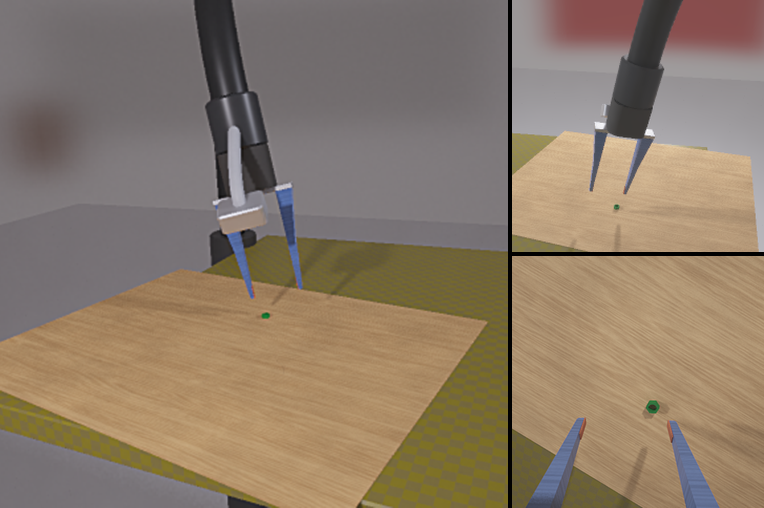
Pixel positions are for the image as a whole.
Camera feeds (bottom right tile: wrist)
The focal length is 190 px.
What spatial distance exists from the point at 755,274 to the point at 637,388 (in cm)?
10.6

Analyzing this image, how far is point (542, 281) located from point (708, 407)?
0.525 ft

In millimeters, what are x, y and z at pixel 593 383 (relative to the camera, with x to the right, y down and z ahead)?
(-39, 2, 161)

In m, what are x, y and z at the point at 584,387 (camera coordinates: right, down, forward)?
(-0.048, 0.005, 0.164)

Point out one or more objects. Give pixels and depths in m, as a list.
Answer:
- nut (653, 410): 0.157 m

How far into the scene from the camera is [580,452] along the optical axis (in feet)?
0.632

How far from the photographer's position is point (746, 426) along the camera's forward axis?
15.2 cm

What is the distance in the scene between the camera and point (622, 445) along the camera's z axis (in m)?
0.180

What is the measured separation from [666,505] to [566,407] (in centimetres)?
14.5

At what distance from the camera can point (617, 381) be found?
156 millimetres

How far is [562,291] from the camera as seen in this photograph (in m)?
0.137

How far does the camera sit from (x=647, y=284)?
12.7 centimetres

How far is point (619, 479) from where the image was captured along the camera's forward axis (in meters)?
0.197

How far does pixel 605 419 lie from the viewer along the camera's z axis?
6.77 inches

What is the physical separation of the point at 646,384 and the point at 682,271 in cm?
8.2
